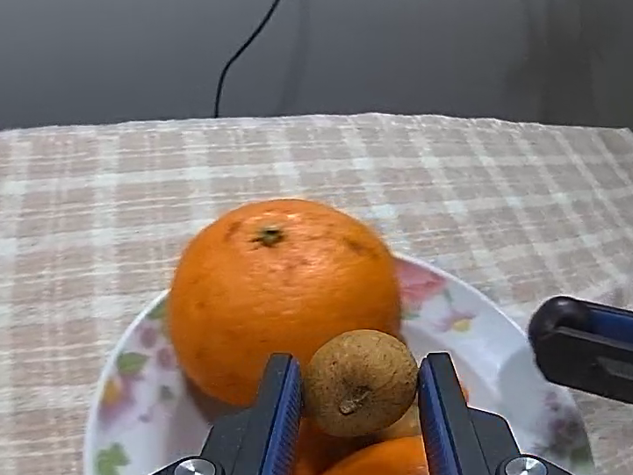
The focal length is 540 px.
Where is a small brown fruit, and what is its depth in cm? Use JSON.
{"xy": [358, 382], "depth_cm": 11.6}
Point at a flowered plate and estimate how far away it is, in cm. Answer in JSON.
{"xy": [148, 417], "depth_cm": 16.0}
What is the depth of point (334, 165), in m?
0.31
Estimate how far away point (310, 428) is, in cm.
15.9
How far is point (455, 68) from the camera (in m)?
0.55
